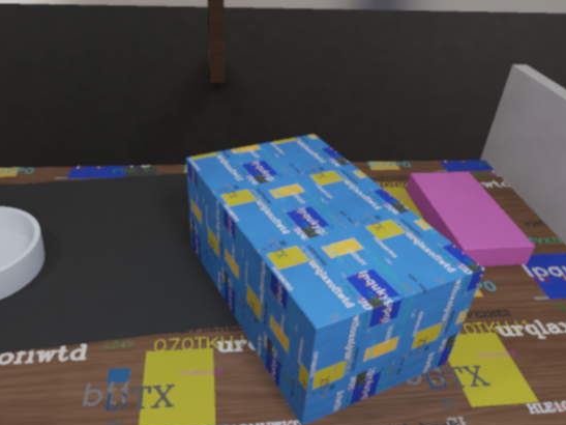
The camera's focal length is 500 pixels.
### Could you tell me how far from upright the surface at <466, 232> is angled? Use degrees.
90

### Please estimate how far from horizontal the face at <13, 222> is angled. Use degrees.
86

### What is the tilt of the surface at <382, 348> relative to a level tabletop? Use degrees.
90

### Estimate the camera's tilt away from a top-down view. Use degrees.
56

